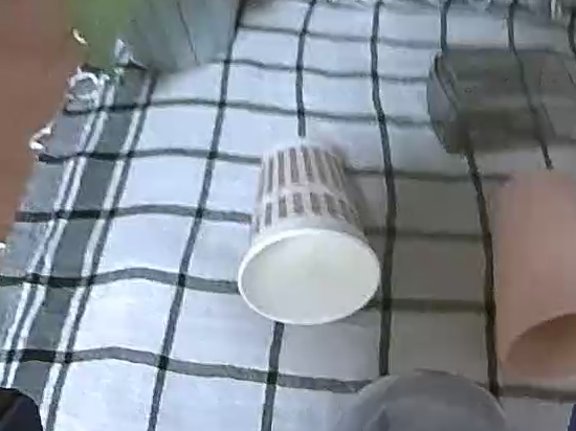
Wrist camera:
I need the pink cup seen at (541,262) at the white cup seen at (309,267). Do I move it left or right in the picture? left
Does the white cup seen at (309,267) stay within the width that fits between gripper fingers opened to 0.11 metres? yes
